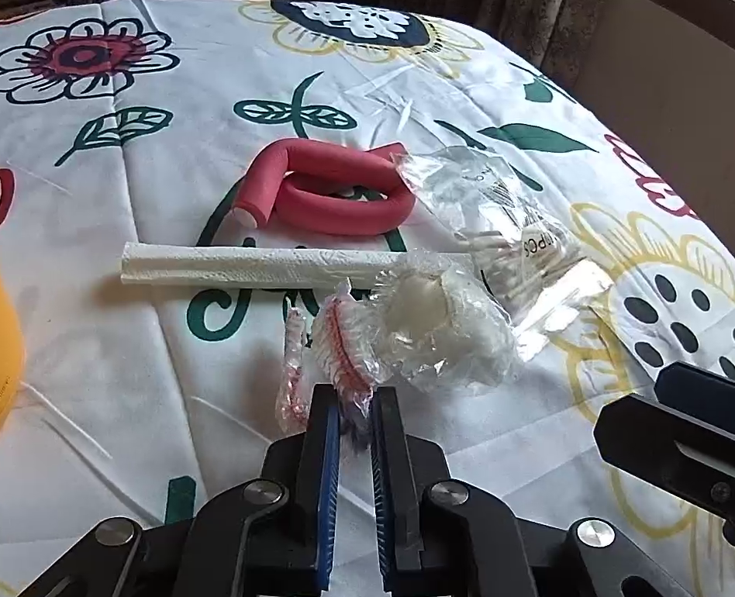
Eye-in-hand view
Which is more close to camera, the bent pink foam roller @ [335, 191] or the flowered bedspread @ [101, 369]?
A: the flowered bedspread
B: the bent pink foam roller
A: the flowered bedspread
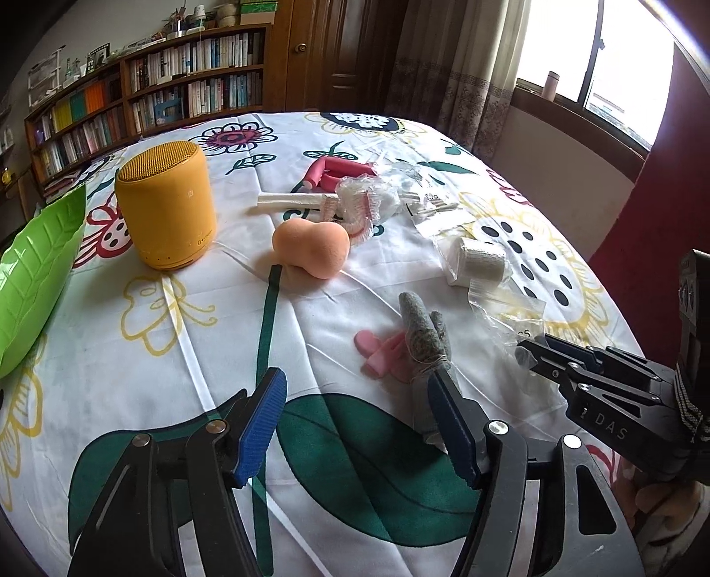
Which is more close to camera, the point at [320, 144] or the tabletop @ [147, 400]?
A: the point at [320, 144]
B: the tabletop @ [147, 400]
B: the tabletop @ [147, 400]
